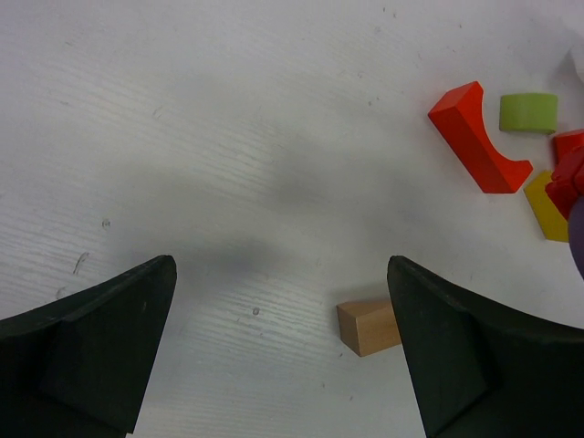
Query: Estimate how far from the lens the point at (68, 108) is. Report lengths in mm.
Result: Around 163 mm.
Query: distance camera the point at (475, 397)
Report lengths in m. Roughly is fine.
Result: Depth: 0.08 m.
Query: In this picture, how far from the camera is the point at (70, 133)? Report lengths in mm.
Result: It's 164 mm away.
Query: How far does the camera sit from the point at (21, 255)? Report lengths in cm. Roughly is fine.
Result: Estimated at 16 cm.
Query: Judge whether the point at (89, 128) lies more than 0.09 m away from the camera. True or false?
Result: True.
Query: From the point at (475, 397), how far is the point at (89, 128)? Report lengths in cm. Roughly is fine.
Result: Straight line: 18 cm.
